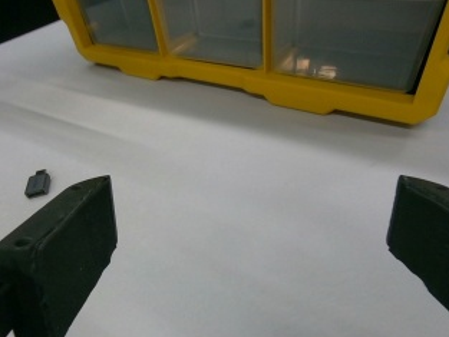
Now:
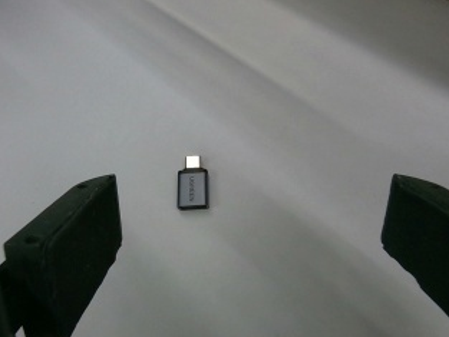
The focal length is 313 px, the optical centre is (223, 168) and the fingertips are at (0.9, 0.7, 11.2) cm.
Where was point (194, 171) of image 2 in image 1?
[39, 174]
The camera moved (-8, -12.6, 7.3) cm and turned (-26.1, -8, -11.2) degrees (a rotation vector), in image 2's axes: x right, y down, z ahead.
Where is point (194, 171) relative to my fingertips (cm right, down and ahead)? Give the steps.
Match in image 1: (39, 174)
Lens distortion: small
Corrected for the turn = (39, 174) rotated by (26.1, 8, 11.2) degrees = (92, -8)
Parallax in y = -8 - 171 = -179 px
Pixels from centre = -8 - 168 = -176 px
Depth = (focal length * move down - pixels from centre * move ahead) / parallax = (313 * (-12.6) - (-176) * 7.3) / (-179) = (-3943.8 - (-1284.8)) / (-179) = -2659 / (-179) = 14.9 cm
Right of the camera = (x - centre x) * depth / focal length = (194 - 223) * 14.9 / 313 = -1.4 cm
Down from the camera = (y - centre y) * depth / focal length = (171 - 168) * 14.9 / 313 = 0.1 cm
From the fingertips = (right, down, depth) - fingertips = (-1.4, 0.1, 14.9) - (0.9, 0.7, 11.2) = (-2.3, -0.6, 3.7) cm
Between the fingers? no
